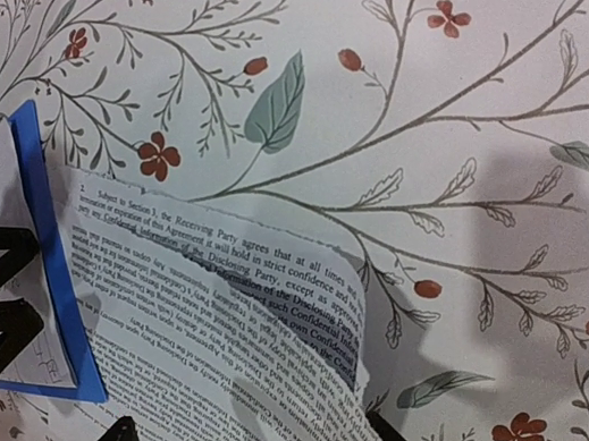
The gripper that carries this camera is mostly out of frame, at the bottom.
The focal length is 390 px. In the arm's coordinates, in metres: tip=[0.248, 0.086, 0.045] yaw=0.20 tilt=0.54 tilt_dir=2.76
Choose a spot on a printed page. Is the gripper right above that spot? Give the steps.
Printed page: pixel (223, 317)
Going straight down, the gripper lands at: (287, 387)
Offset right in the image ~ -0.027 m
Offset up in the image ~ 0.018 m
Image right, in the arm's axes = (cos(yaw), sin(yaw)) = (cos(0.20), sin(0.20)) = (0.980, 0.199)
Image up, in the arm's axes = (-sin(yaw), cos(yaw)) = (-0.199, 0.980)
Move = offset right * image right + offset up * image up = -0.027 * (0.980, 0.199) + 0.018 * (-0.199, 0.980) = (-0.030, 0.012) m
Target = tip + move = (0.248, 0.086) + (-0.030, 0.012) = (0.218, 0.098) m
Distance to move = sqrt((-0.030)**2 + 0.012**2) = 0.032 m
Lined up (within 0.02 m)? 0.032 >= 0.02, so no
